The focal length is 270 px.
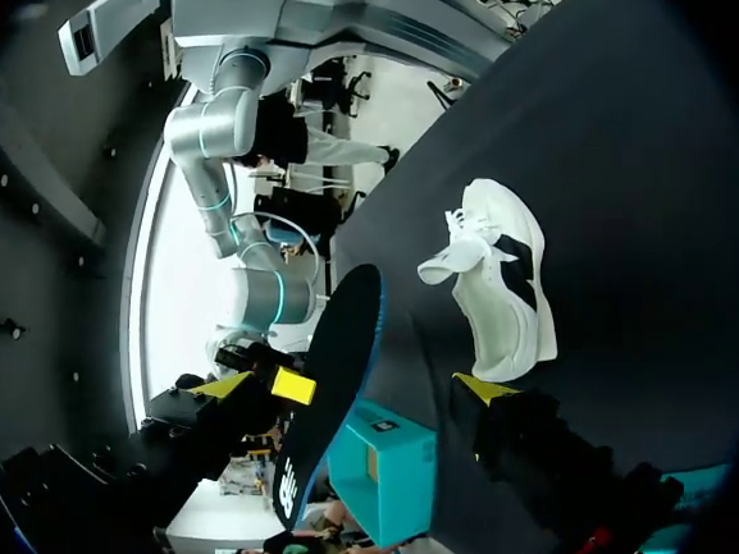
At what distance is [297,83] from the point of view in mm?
3358

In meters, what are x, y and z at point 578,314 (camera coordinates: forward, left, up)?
(0.264, -0.264, -0.046)

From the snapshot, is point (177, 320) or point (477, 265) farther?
point (177, 320)

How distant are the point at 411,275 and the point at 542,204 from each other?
35.5 cm

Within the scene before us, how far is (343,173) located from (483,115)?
3.20 meters

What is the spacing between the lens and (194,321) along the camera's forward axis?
2.70 m

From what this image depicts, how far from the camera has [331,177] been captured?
374.1 centimetres

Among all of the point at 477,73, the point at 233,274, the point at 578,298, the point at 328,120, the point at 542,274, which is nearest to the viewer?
the point at 578,298

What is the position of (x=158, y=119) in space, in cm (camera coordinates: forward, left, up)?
(246.5, 296.7, 226.8)

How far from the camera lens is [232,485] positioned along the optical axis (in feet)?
7.75

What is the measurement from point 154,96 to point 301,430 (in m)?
4.84

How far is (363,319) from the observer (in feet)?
0.67

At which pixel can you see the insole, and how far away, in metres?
[331,385], 0.196 metres

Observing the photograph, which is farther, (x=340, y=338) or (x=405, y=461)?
(x=405, y=461)

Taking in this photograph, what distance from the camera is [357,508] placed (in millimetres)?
549

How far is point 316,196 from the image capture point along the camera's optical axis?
243.4 cm

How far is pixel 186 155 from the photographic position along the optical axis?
38.6 cm

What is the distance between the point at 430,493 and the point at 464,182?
661 mm
